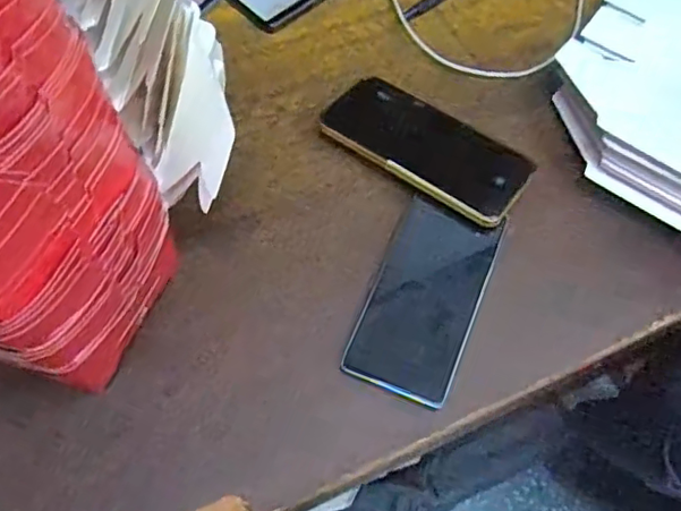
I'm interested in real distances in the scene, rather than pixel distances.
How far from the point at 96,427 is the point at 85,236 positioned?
0.172 meters

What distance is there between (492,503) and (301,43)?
893 millimetres

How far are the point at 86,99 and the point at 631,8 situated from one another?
19.92 inches

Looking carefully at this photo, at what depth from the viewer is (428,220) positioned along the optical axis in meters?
0.483

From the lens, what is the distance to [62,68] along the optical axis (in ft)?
0.871

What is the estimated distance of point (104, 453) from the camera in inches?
17.03

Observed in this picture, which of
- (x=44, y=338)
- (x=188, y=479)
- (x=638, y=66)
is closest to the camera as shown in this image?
(x=44, y=338)

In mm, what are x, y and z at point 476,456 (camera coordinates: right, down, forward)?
(215, 316, 1008)

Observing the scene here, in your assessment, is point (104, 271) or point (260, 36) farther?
point (260, 36)

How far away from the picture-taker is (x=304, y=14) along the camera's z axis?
59.4 cm

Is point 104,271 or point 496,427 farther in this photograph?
point 496,427

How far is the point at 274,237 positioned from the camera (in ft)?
1.595

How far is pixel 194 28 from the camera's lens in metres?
0.405

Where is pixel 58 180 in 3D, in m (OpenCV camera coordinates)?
(-0.127, -0.034, 0.287)

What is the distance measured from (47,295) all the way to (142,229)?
74 millimetres

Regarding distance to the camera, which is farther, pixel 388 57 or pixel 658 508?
pixel 658 508

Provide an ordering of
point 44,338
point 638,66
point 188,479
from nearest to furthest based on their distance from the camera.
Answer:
1. point 44,338
2. point 188,479
3. point 638,66

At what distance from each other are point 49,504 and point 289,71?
0.384 meters

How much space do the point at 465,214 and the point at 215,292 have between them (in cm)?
19.6

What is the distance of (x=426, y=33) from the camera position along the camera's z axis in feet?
1.934

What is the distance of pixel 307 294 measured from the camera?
1.541 feet

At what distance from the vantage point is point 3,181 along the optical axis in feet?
0.826

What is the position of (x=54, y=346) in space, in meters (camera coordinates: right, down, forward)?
(-0.156, 0.049, 0.350)
